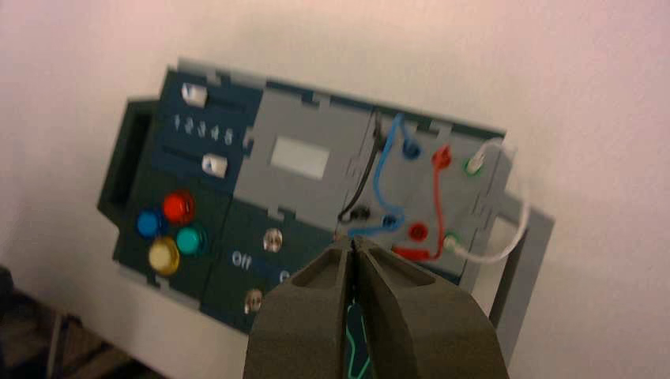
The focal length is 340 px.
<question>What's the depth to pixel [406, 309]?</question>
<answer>7.6 cm.</answer>
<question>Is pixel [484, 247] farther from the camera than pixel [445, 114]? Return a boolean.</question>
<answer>False</answer>
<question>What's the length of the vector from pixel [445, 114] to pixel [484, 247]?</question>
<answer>13.8 cm.</answer>
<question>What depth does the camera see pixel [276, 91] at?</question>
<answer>29.0 cm.</answer>
